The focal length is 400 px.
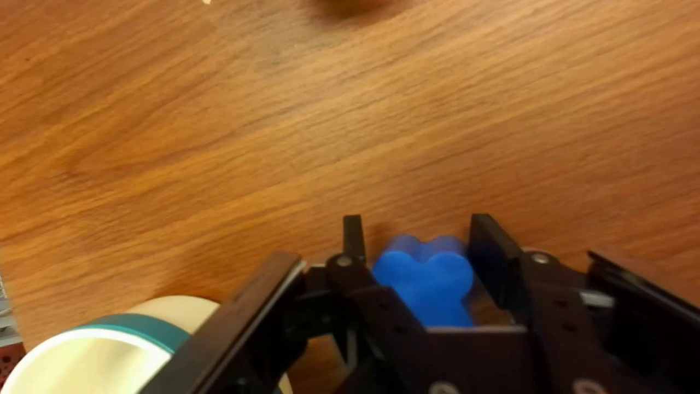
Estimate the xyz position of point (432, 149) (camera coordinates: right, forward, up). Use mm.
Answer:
(39, 195, 24)

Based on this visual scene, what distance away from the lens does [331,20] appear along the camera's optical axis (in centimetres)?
20.0

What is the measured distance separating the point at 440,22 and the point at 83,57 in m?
0.202

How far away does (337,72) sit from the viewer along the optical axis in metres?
0.201

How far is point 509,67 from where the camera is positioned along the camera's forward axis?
0.605 ft

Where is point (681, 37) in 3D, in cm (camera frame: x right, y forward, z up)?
(13.9, 16.9, 6.8)

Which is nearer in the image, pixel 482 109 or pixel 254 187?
pixel 482 109

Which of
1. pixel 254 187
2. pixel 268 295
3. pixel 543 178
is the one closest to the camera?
pixel 268 295

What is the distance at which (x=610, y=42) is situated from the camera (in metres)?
0.175

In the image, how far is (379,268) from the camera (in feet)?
0.544

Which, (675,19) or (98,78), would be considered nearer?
(675,19)

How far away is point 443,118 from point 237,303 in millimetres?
133

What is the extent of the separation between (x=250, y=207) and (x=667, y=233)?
7.83 inches

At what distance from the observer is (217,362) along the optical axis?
83mm

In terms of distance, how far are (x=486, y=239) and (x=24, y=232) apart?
27.4 centimetres

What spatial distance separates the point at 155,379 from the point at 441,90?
0.538ft

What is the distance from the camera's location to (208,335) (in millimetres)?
92

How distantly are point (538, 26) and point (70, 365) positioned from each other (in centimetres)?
27.6

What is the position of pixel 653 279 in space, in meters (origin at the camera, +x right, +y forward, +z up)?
(0.086, 0.114, -0.023)

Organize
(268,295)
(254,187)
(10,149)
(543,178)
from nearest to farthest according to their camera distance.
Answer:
(268,295), (543,178), (254,187), (10,149)

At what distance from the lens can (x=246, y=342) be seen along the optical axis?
0.292 feet

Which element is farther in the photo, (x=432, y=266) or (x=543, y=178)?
(x=543, y=178)

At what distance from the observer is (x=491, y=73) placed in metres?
0.186
